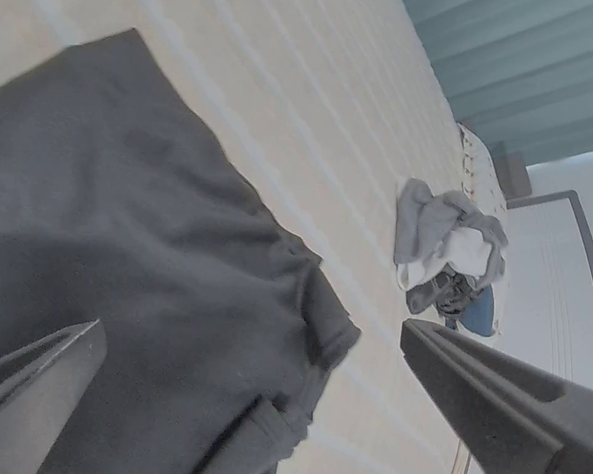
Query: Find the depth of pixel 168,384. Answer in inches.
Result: 6.4
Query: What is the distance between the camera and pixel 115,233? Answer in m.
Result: 0.145
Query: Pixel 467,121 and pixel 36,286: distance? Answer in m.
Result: 1.850
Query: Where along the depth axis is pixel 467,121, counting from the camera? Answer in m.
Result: 1.534
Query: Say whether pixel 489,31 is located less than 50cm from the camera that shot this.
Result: No
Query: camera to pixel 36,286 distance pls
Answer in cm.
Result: 11.4
